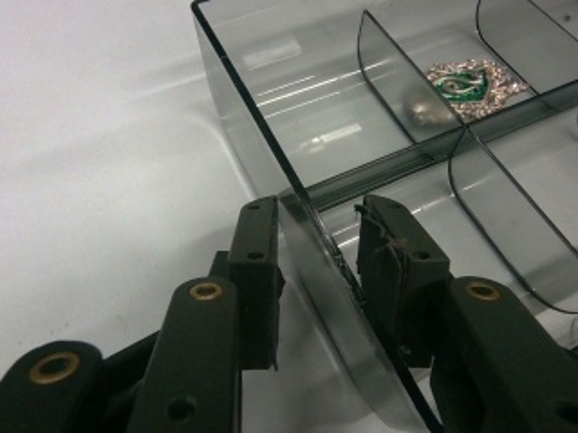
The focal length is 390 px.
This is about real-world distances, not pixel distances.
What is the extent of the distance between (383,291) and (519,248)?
0.065 meters

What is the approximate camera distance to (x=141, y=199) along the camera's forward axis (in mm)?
132

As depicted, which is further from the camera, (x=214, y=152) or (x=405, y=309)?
(x=214, y=152)

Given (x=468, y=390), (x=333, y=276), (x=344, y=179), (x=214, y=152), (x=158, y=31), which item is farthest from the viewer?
(x=158, y=31)

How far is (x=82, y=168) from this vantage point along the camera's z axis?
137mm

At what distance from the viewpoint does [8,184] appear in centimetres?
13.3

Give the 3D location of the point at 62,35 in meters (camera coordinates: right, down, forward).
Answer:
(-0.099, -0.079, 0.168)

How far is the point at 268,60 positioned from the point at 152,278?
100 mm

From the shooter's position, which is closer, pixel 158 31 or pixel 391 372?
pixel 391 372

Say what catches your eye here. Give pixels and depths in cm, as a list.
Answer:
- green brooch (468, 83): 14.4 cm

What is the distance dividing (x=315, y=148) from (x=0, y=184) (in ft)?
0.362

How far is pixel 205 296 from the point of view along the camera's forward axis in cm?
6.6

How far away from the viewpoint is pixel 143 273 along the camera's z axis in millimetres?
120

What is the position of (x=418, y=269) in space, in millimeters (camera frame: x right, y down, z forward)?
(23, 9, 69)

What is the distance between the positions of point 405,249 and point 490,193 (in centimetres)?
6.4

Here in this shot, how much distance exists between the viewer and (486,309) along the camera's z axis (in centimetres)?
6.2

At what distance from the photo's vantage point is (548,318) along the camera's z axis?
0.116m

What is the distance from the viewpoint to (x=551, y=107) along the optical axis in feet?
0.450
